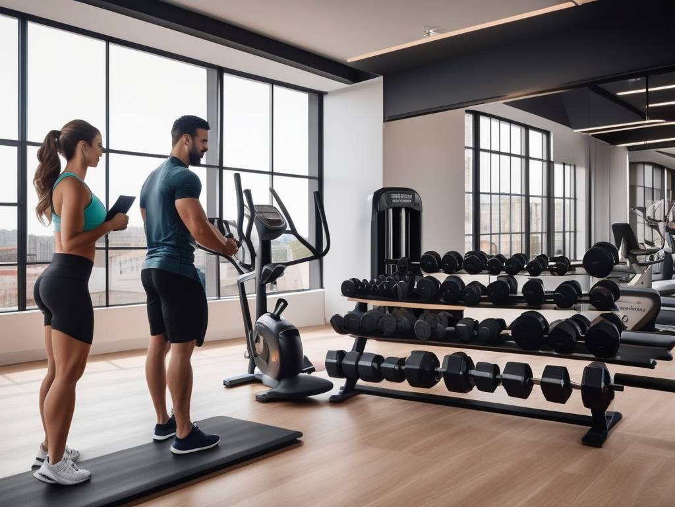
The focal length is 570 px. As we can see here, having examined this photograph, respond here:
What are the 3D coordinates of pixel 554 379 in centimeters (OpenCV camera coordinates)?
(99, 57, 259)

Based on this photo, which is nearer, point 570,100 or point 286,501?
point 286,501

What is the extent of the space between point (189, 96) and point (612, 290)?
448 cm

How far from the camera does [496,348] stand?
9.55 feet

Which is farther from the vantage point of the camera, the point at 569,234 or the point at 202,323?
the point at 569,234

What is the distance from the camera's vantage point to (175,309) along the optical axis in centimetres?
235

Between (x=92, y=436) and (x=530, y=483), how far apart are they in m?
2.01

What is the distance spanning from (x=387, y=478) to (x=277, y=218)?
6.32 ft

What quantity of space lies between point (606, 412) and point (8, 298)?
436 centimetres

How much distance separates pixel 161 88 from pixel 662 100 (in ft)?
14.6

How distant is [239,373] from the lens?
4160 mm

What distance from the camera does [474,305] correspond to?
9.98ft

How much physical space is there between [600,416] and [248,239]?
223 centimetres

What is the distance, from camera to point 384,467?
233cm

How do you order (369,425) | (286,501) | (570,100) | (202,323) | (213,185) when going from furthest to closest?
(213,185) > (570,100) > (369,425) > (202,323) > (286,501)

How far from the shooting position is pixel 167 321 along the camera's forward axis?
236 centimetres

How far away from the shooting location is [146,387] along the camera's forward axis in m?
3.78

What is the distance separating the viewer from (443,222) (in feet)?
21.4

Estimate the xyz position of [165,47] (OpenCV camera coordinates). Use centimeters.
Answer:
(-160, -191, 528)

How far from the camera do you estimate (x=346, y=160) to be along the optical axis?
6.66 meters

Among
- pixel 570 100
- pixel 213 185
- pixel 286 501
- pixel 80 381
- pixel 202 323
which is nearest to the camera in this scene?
pixel 286 501

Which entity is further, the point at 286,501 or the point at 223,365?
the point at 223,365

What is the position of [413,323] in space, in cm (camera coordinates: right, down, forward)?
(43, 40, 322)
